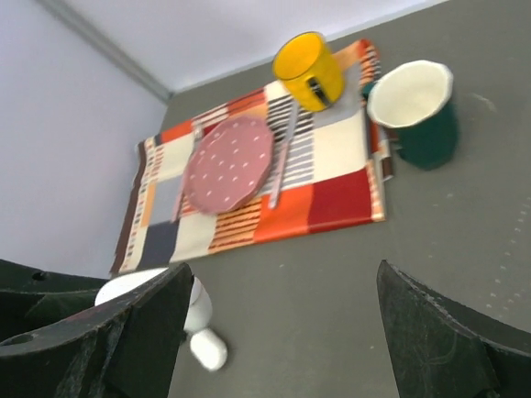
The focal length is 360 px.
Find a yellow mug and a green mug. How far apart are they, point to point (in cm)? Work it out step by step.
Yellow mug: at (306, 68), depth: about 55.3 cm
Green mug: at (410, 100), depth: about 40.4 cm
Offset across the image: about 15.0 cm
Depth offset = 55.3 - 40.4 = 14.9 cm
Total distance = sqrt(offset across the image^2 + depth offset^2) = sqrt(15.0^2 + 14.9^2) = 21.1 cm
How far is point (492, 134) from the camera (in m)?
0.423
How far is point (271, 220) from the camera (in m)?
0.540
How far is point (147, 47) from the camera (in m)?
0.778
